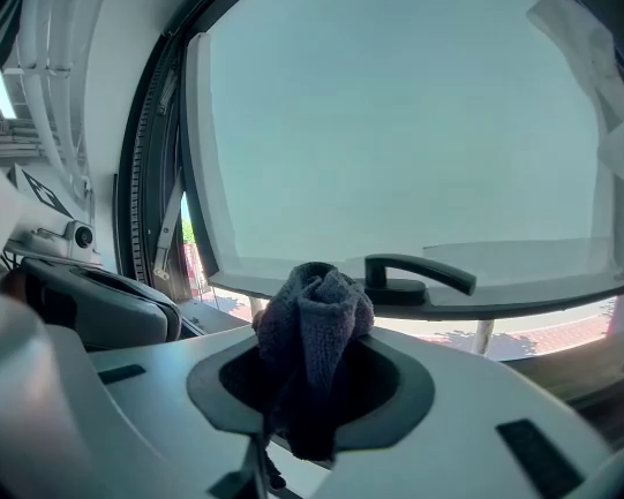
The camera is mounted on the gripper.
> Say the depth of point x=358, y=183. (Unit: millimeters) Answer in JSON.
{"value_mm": 213}
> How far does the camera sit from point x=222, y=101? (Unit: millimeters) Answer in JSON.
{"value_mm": 286}
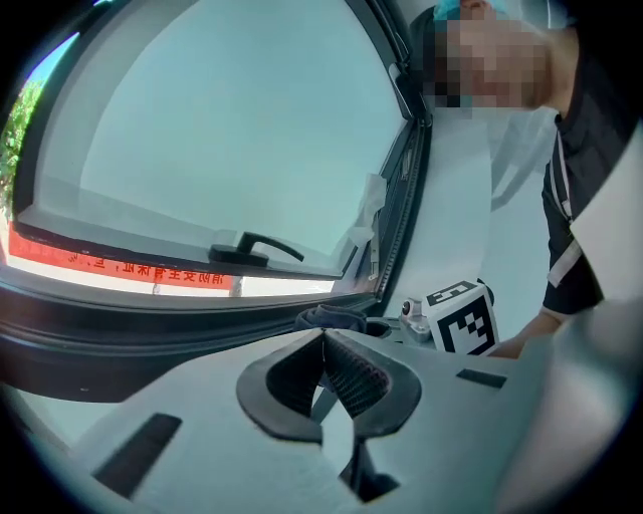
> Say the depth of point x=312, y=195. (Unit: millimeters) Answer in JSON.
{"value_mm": 367}
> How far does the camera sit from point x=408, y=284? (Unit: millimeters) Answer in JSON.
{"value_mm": 477}
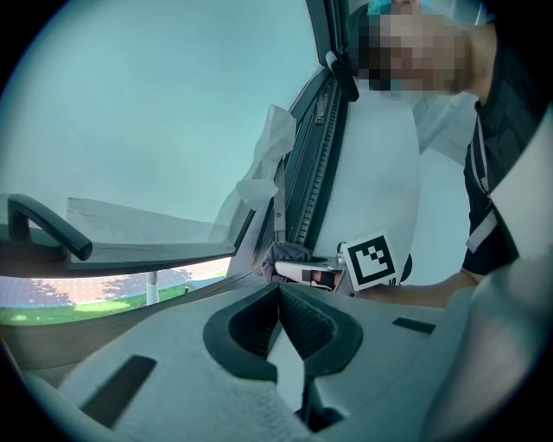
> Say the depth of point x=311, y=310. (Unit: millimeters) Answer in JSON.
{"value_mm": 68}
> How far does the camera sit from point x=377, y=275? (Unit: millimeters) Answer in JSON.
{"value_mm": 132}
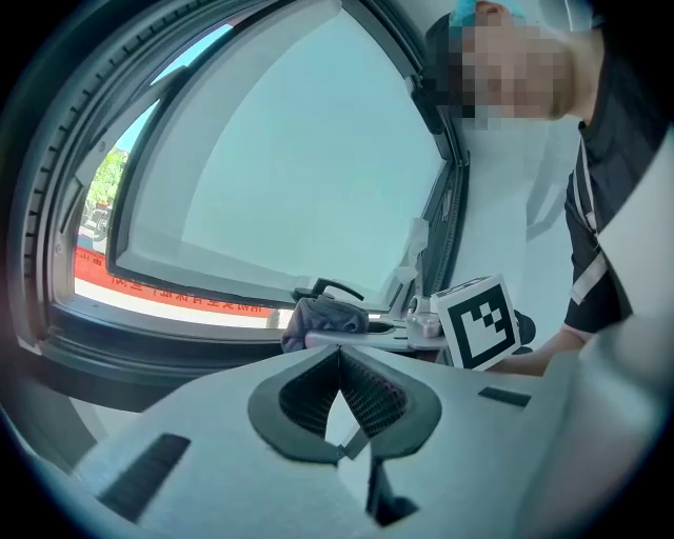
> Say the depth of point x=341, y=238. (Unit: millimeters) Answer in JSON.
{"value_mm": 406}
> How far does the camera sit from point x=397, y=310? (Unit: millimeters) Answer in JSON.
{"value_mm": 656}
